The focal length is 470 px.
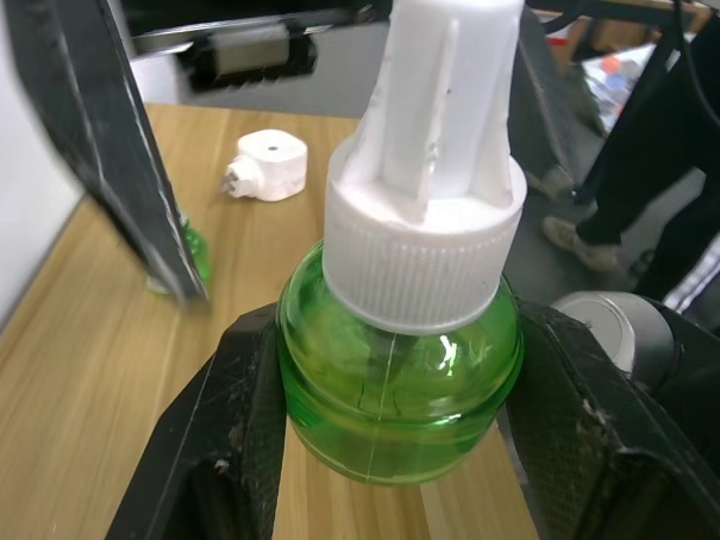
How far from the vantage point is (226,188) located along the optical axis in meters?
0.406

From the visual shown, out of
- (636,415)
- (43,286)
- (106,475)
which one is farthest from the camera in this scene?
(43,286)

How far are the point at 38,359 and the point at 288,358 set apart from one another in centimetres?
26.2

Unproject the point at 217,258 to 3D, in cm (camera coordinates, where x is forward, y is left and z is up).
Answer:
(35.2, 10.7, 0.9)

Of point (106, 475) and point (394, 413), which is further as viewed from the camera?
point (106, 475)

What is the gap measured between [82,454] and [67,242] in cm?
17.8

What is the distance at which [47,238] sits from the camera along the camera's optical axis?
1.075 ft

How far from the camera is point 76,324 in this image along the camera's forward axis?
287 millimetres

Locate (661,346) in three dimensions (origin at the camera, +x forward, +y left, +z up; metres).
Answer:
(0.312, -0.201, -0.051)

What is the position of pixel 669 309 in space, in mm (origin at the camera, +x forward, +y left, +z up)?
(333, -220, -28)

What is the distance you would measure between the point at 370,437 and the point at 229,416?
0.023 m

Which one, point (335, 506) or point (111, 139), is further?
point (335, 506)

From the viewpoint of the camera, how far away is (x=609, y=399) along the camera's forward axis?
0.202ft

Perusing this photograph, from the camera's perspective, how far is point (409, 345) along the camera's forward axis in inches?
2.60

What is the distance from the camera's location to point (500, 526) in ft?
0.764

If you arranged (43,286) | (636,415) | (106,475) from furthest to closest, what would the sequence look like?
(43,286), (106,475), (636,415)

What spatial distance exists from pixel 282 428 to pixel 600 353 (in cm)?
5.0

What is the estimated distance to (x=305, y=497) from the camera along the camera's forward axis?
22.9 cm

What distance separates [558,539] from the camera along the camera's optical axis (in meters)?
0.067

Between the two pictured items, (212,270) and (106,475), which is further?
(212,270)

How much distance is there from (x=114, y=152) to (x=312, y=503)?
206 mm

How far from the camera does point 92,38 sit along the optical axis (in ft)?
0.245

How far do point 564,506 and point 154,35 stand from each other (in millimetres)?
107
